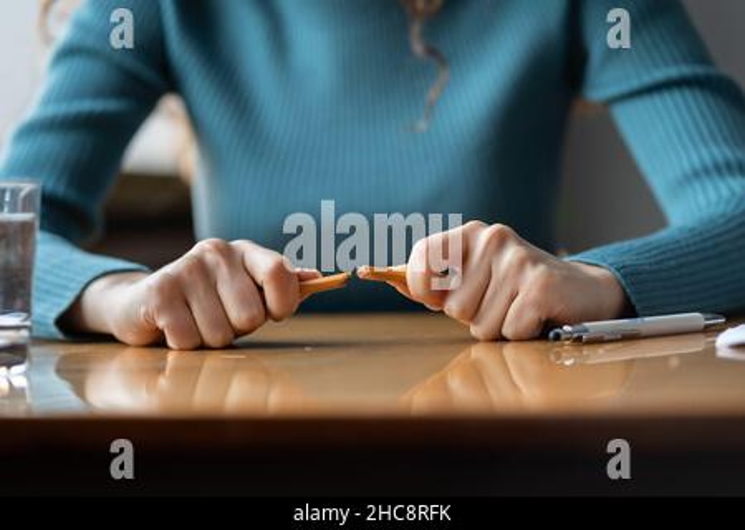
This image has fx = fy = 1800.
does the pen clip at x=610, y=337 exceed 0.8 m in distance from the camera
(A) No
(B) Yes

B

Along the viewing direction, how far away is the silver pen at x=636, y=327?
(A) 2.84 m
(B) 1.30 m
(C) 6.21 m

B

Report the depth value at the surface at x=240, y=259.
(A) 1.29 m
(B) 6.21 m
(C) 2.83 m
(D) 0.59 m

A

